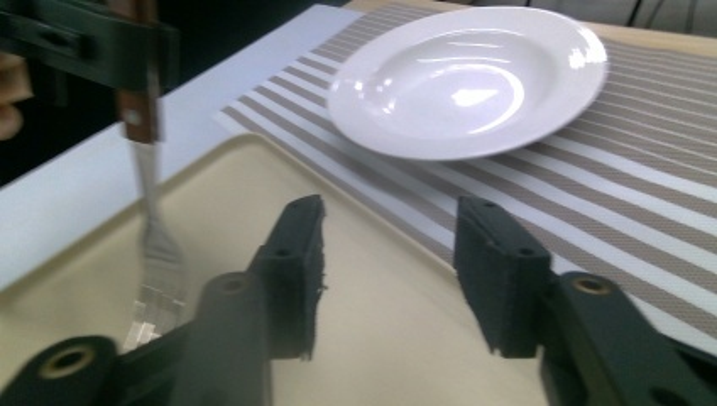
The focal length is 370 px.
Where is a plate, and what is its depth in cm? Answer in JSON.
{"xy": [474, 80], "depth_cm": 32.4}
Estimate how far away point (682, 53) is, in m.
0.297
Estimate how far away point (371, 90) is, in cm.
33.1
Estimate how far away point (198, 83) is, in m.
0.484
